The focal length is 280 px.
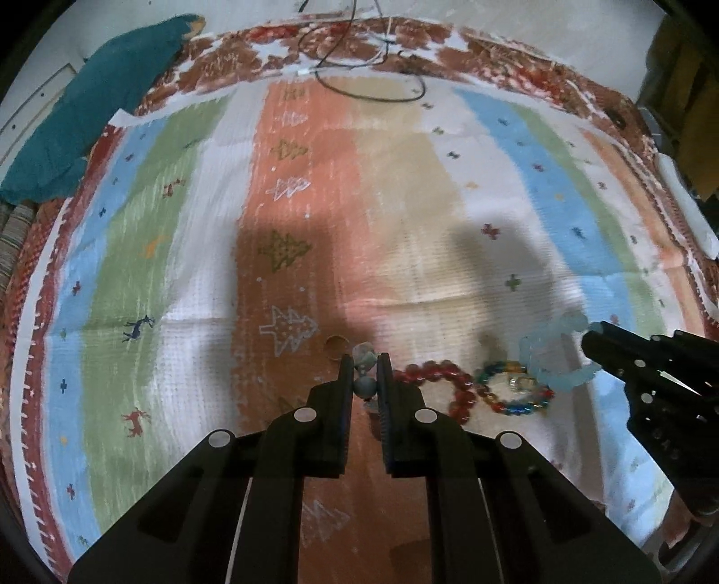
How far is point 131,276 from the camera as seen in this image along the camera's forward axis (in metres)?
0.193

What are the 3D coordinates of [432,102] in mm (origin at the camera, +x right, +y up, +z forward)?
(105, 297, 338)

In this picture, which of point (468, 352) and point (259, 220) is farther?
point (259, 220)

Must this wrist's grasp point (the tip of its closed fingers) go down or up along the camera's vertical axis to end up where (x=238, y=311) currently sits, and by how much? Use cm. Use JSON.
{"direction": "up", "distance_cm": 2.3}

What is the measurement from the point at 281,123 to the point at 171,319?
261 millimetres

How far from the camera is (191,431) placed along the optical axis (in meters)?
0.149

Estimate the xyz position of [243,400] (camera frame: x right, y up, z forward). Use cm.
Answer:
(-8.1, -7.0, 16.4)

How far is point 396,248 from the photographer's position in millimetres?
226

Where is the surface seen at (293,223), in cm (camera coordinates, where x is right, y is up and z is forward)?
(-6.1, 6.2, 22.6)

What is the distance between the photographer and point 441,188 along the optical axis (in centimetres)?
25.9

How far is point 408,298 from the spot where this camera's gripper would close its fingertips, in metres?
0.092

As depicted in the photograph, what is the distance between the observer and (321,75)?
35.2 cm

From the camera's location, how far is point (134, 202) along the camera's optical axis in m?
0.230

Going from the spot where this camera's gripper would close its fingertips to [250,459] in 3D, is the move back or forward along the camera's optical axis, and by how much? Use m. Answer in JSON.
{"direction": "back", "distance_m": 0.069}

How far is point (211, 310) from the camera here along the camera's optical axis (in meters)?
0.186

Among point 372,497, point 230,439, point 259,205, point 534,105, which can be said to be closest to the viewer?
point 230,439

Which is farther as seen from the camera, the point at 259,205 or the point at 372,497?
the point at 259,205

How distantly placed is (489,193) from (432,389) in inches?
8.43

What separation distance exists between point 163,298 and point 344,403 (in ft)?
0.634

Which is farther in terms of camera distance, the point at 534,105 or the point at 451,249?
the point at 534,105

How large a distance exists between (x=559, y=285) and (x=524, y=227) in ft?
0.233

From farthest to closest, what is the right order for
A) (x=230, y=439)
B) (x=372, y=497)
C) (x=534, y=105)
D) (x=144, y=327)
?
1. (x=534, y=105)
2. (x=144, y=327)
3. (x=372, y=497)
4. (x=230, y=439)

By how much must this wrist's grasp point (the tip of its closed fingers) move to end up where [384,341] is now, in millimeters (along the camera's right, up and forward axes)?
(15, 3, 63)

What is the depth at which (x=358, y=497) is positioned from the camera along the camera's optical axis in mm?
143

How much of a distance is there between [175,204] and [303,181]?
0.142m

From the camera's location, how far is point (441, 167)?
0.273 m

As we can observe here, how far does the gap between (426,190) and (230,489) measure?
274mm
